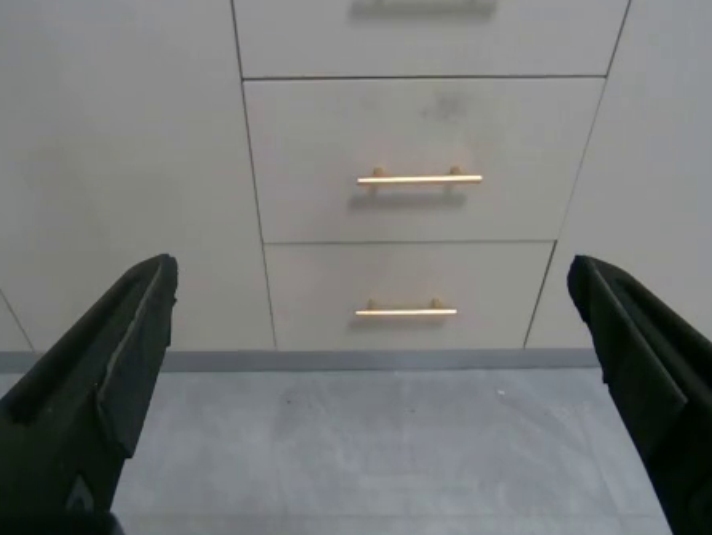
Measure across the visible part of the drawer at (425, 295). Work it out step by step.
Real size ≈ 41.3 cm
Edges: (272, 297), (537, 295)
Size in pixels = √((537 − 272)² + (297 − 295)²) = 265 px
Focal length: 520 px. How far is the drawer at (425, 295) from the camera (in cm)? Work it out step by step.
Depth = focal length × real size ÷ size in pixels = 520 × 41.3 ÷ 265 = 81.0 cm
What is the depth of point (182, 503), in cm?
73.5
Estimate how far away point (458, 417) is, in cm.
82.4
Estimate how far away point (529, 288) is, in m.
0.805
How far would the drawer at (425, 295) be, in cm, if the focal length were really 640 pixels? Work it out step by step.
Depth = focal length × real size ÷ size in pixels = 640 × 41.3 ÷ 265 = 99.7 cm
